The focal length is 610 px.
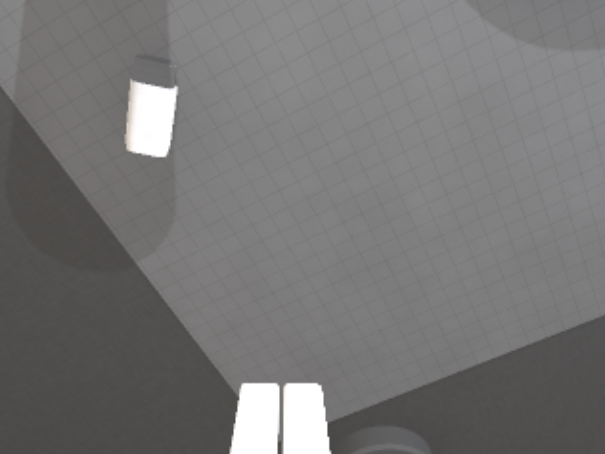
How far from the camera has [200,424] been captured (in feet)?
1.57

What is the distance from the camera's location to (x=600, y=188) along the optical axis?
0.40m

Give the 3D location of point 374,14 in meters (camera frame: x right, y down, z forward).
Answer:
(0.039, -0.115, 0.341)

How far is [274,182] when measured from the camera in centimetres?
38.4

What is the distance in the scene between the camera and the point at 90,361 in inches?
17.47

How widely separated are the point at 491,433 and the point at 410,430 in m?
0.07

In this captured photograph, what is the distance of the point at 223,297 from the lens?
1.383 ft

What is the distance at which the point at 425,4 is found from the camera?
34.1 centimetres

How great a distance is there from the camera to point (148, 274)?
1.344 feet

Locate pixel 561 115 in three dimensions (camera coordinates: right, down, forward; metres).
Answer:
(0.155, -0.066, 0.375)

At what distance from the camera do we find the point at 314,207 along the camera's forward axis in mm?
393
